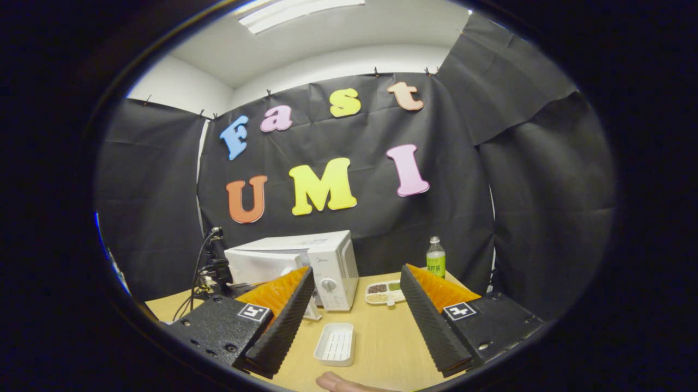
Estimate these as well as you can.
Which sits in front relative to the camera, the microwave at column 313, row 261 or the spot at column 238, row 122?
The microwave at column 313, row 261
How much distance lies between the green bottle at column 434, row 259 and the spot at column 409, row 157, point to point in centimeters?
Approx. 60.1 cm
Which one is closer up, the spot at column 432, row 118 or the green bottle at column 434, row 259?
The green bottle at column 434, row 259
